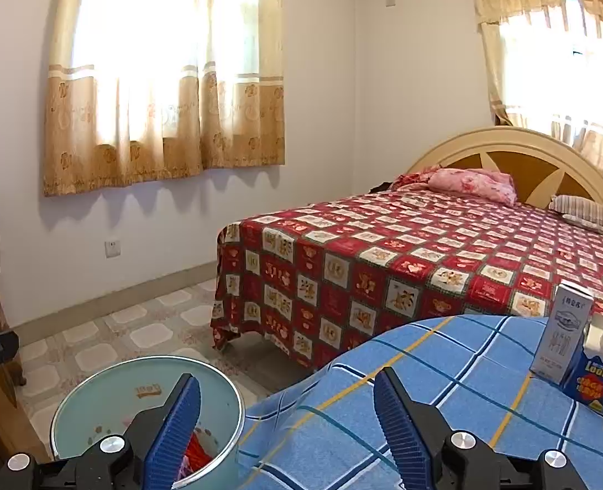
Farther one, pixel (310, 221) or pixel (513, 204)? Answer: pixel (513, 204)
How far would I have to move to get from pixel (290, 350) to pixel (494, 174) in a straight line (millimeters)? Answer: 1914
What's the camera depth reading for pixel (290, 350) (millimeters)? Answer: 1098
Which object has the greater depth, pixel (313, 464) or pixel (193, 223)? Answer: pixel (193, 223)
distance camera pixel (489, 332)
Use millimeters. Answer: 453
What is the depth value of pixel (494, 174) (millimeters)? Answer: 2088
